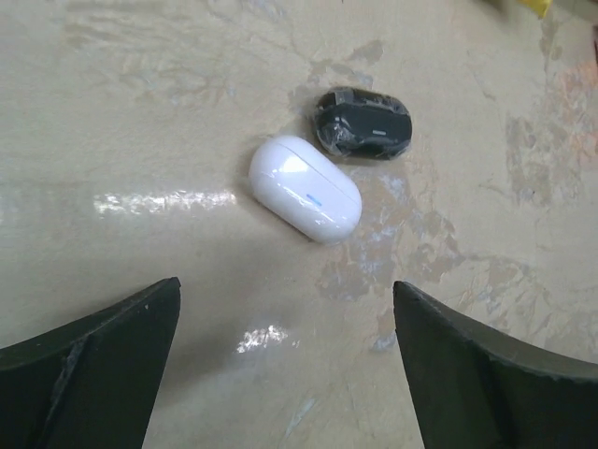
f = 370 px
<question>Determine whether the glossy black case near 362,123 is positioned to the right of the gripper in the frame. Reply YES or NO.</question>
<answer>YES</answer>
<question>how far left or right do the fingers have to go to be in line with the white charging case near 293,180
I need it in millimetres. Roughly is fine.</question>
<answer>right: 3</answer>
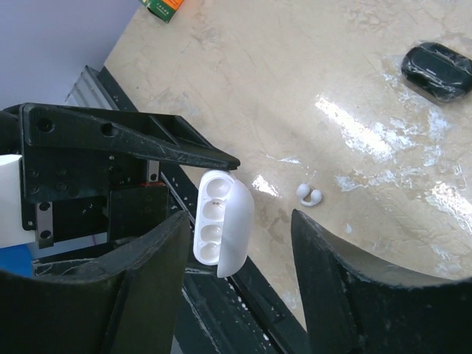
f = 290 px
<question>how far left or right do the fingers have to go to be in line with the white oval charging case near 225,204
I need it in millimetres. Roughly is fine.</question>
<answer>left: 9</answer>
